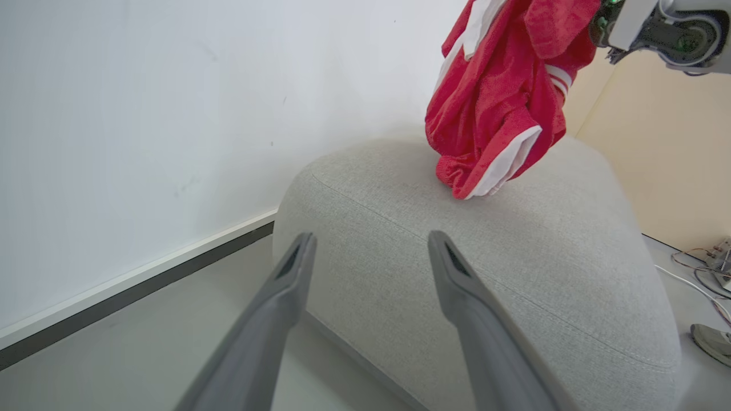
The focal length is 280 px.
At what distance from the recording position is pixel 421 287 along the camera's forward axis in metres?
0.329

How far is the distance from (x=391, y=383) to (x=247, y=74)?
58.2cm

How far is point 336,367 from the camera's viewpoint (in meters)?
0.510

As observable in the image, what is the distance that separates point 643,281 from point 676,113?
3.580ft

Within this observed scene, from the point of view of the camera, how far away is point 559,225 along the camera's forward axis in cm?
36.4

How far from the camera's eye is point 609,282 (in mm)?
304

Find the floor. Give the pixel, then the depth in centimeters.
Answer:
(143, 354), 45.0 centimeters

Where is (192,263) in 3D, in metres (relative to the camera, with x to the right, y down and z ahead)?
(-0.373, 0.099, 0.588)

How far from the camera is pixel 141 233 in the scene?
0.476m

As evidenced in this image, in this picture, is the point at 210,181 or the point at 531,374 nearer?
the point at 531,374

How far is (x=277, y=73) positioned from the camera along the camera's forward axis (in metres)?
0.551

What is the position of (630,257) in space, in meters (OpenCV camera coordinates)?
(0.341, 0.052, 0.347)

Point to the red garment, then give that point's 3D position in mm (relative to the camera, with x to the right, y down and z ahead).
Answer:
(497,103), at (140, -123, 296)

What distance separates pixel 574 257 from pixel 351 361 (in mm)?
405

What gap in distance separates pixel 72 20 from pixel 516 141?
517 millimetres

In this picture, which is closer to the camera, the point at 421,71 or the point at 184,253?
the point at 184,253

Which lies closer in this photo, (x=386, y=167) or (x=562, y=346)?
(x=562, y=346)

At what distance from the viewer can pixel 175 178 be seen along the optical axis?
48.1 centimetres

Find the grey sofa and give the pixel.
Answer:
(485, 269)

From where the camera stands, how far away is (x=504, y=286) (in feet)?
0.991
